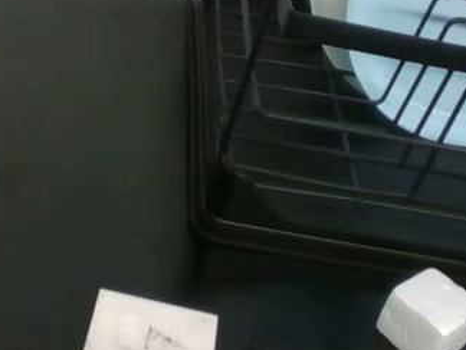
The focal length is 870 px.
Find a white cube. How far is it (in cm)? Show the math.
Pixel: (430, 316)
Edge pixels: (394, 287), (462, 346)
Apparent span = sqrt((462 - 394)^2 + (346 - 287)^2) = 90 px
True span ≈ 4.5 cm
Depth = focal length * true span / apparent span = 870 * 4.5 / 90 = 43.5 cm
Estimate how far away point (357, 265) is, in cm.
47.9
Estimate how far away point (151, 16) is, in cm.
66.5
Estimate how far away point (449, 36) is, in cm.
56.7
